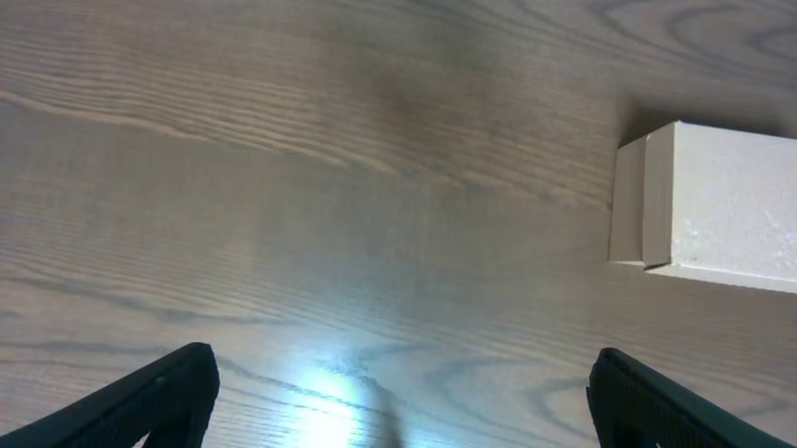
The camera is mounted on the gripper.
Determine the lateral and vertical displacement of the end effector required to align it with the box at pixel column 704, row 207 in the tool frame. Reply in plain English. In the end effector's frame, pointing the fingers straight at the box at pixel column 704, row 207 calls for a shift of 27.5 cm right and 7.4 cm down.
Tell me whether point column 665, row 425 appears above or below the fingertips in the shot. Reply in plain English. Point column 665, row 425 appears below the fingertips in the shot.
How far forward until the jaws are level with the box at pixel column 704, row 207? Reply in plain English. The fingertips would come level with the box at pixel column 704, row 207 after a forward move of 26.4 cm.
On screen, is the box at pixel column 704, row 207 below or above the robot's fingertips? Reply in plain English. In the camera image, the box at pixel column 704, row 207 is above the robot's fingertips.
